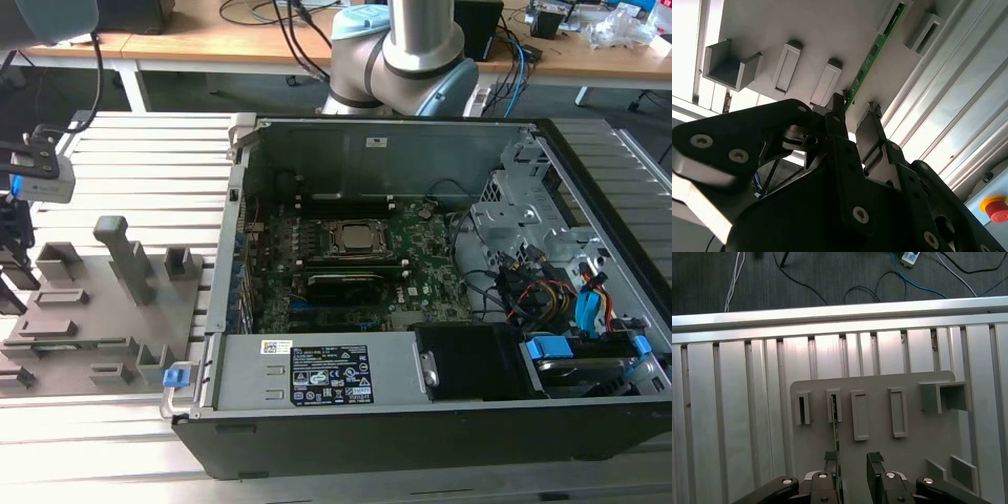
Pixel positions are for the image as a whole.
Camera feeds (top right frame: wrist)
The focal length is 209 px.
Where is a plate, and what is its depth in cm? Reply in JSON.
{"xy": [803, 26], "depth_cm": 21.2}
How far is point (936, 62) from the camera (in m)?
0.23
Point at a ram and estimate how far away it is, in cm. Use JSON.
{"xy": [870, 54], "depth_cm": 22.0}
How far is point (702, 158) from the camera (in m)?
0.06
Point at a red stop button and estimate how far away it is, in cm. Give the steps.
Location: (996, 208)
Endpoints: (993, 195), (993, 221)
Apparent size = 221 - 195 = 26 px
True size ≈ 3.4 cm
Distance = focal length · true size / apparent size = 209 · 3.4 / 26 = 27.3 cm
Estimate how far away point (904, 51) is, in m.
0.22
